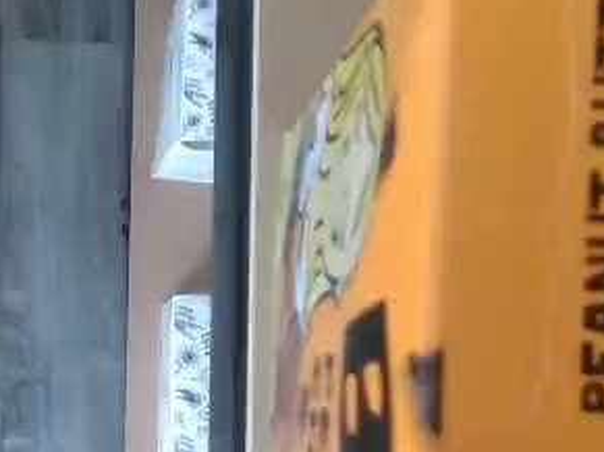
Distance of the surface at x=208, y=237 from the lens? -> Close to 913 mm.
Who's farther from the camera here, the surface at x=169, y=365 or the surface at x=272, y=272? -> The surface at x=169, y=365 is more distant.
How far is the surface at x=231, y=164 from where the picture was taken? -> Roughly 295 mm from the viewpoint.
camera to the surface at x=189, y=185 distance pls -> The camera is 913 mm from the surface at x=189, y=185.
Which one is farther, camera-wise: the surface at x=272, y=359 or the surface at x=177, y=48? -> The more distant is the surface at x=177, y=48.
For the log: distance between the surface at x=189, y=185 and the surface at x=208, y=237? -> Looks like 40 mm.
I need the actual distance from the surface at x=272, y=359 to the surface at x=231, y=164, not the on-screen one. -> Approximately 63 mm.
